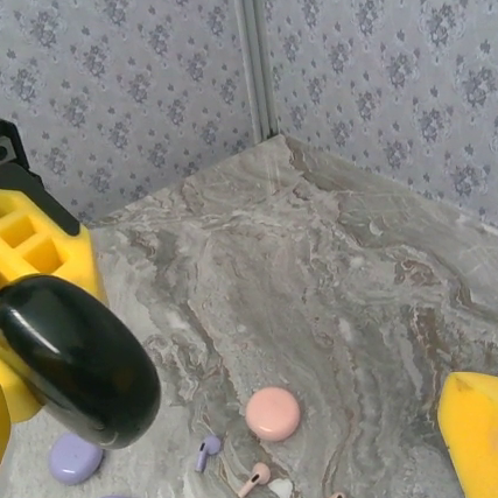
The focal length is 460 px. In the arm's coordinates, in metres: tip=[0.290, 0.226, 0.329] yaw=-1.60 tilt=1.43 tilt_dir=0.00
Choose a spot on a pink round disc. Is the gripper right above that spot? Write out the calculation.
Pink round disc: at (272, 412)
Spot straight below the gripper: below the image
Error right in the image ≈ 0.000 m
Error up in the image ≈ 0.190 m
Image right, in the arm's axes = (cos(yaw), sin(yaw)) = (cos(-1.60), sin(-1.60)) = (-0.029, -1.000)
Image up, in the arm's axes = (-sin(yaw), cos(yaw)) = (1.000, -0.029)
Move = error right × image right + error up × image up = 0.000 × (-0.029, -1.000) + 0.190 × (1.000, -0.029) = (0.190, -0.006) m
New position = tip + move = (0.290, 0.226) + (0.190, -0.006) = (0.480, 0.220) m
Distance to move = √(0.190² + (-0.006)²) = 0.190 m
Lined up (within 0.02 m)? 0.190 ≥ 0.02, so no
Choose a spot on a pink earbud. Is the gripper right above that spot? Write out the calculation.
Pink earbud: at (261, 474)
Spot straight below the gripper: below the image
Error right in the image ≈ -0.014 m
Error up in the image ≈ 0.141 m
Image right, in the arm's axes = (cos(yaw), sin(yaw)) = (cos(-1.60), sin(-1.60)) = (-0.029, -1.000)
Image up, in the arm's axes = (-sin(yaw), cos(yaw)) = (1.000, -0.029)
Move = error right × image right + error up × image up = -0.014 × (-0.029, -1.000) + 0.141 × (1.000, -0.029) = (0.141, 0.010) m
New position = tip + move = (0.290, 0.226) + (0.141, 0.010) = (0.431, 0.236) m
Distance to move = √(0.141² + 0.010²) = 0.141 m
Lined up (within 0.02 m)? 0.141 ≥ 0.02, so no
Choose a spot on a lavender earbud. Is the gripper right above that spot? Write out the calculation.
Lavender earbud: at (210, 447)
Spot straight below the gripper: below the image
Error right in the image ≈ -0.058 m
Error up in the image ≈ 0.170 m
Image right, in the arm's axes = (cos(yaw), sin(yaw)) = (cos(-1.60), sin(-1.60)) = (-0.029, -1.000)
Image up, in the arm's axes = (-sin(yaw), cos(yaw)) = (1.000, -0.029)
Move = error right × image right + error up × image up = -0.058 × (-0.029, -1.000) + 0.170 × (1.000, -0.029) = (0.172, 0.053) m
New position = tip + move = (0.290, 0.226) + (0.172, 0.053) = (0.462, 0.279) m
Distance to move = √(0.172² + 0.053²) = 0.180 m
Lined up (within 0.02 m)? 0.180 ≥ 0.02, so no
